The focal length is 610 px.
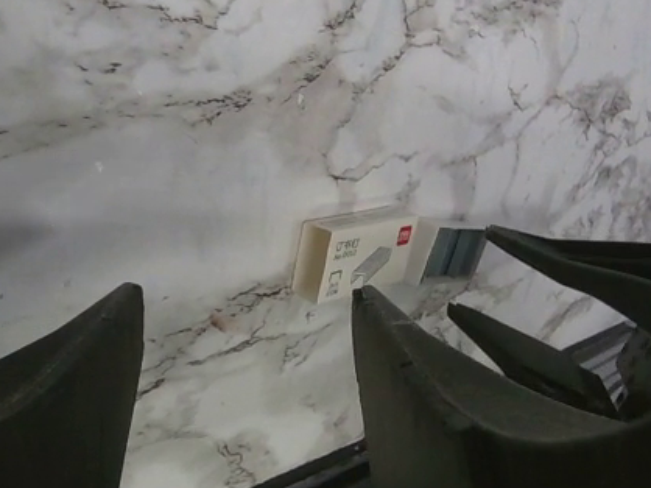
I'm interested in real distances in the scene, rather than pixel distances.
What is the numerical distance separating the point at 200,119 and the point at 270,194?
0.143 feet

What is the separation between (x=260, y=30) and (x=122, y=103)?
0.050 metres

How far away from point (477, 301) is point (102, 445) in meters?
0.300

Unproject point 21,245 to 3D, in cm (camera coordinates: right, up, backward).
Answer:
(-7.9, 0.0, -15.2)

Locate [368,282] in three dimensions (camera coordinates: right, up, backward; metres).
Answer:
(0.017, -0.016, -0.252)

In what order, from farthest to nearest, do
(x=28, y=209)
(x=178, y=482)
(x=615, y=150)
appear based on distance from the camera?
(x=615, y=150), (x=178, y=482), (x=28, y=209)

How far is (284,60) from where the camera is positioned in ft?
0.633

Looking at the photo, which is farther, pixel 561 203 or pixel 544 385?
pixel 561 203

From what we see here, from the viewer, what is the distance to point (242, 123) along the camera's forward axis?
191 mm

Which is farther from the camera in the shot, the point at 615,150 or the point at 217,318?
the point at 615,150

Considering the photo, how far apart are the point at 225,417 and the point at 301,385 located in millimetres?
43

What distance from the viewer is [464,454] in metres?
0.063

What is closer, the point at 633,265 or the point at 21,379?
the point at 21,379

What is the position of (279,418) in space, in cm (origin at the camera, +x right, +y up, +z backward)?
(-2.1, -7.7, -27.3)

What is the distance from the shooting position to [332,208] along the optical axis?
0.792 ft

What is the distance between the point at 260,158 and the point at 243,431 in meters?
0.121

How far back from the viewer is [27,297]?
15.9 centimetres

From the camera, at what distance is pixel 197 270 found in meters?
0.201

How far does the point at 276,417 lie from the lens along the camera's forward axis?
0.271 m

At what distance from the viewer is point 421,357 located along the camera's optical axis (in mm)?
97

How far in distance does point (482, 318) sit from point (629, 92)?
9.05 inches

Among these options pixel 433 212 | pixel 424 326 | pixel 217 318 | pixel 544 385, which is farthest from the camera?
pixel 424 326

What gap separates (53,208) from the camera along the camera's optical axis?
15.5 cm
